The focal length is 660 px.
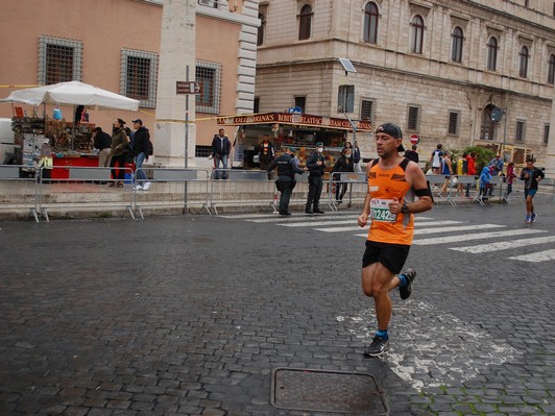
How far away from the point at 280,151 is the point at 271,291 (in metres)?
18.4

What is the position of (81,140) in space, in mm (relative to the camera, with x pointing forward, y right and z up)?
(19014, -5600, 1941)

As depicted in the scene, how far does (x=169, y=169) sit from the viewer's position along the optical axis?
1543 centimetres

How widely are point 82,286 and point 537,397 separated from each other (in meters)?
4.90

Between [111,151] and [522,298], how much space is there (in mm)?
11756

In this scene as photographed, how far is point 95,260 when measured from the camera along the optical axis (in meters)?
9.07

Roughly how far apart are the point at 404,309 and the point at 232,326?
2008mm

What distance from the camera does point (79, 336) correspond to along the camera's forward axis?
18.3 feet

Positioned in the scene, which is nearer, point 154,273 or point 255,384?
point 255,384

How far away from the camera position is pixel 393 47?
39.9m

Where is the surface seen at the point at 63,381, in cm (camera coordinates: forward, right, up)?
(458, -148, -119)

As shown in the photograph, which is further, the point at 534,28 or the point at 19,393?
the point at 534,28

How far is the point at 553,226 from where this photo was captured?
1609cm

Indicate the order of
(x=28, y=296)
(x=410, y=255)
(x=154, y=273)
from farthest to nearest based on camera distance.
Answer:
(x=410, y=255), (x=154, y=273), (x=28, y=296)

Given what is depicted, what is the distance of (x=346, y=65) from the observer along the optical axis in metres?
21.0

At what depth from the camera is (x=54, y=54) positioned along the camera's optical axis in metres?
24.4

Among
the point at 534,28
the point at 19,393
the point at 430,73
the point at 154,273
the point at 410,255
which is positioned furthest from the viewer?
the point at 534,28

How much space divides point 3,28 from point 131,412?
22.1 metres

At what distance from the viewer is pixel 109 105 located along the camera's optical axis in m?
18.4

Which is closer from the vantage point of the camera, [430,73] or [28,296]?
[28,296]

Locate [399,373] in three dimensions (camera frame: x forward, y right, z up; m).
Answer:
(5.03, 0.92, -1.26)

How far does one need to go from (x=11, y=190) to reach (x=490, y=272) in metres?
9.16

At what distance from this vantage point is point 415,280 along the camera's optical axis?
28.1ft
